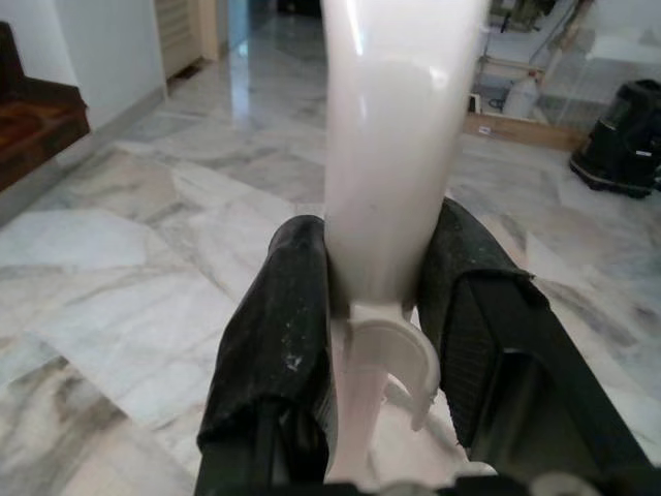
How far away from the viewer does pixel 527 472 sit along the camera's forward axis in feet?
0.322

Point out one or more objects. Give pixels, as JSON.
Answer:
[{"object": "dustpan handle", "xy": [397, 155]}]

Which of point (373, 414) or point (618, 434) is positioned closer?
point (618, 434)

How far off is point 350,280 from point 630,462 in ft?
0.206

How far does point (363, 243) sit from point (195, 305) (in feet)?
3.362

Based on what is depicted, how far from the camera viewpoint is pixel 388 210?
69 mm

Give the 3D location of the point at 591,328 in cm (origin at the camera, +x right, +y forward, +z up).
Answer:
(68.8, 110.5, -22.6)

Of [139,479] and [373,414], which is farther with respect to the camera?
[139,479]

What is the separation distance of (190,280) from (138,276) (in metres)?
0.133

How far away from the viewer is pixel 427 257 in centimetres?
7.8

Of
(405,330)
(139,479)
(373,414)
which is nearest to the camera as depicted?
(405,330)

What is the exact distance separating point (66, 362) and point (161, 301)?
0.757ft

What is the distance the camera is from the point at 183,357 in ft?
3.000

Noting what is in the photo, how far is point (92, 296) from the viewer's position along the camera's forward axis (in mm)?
1014

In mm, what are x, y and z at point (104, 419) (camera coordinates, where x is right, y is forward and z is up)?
(-436, 802, -339)

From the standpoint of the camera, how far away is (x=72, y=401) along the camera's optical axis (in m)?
0.821

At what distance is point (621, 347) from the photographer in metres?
1.062

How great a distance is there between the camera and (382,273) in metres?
0.075
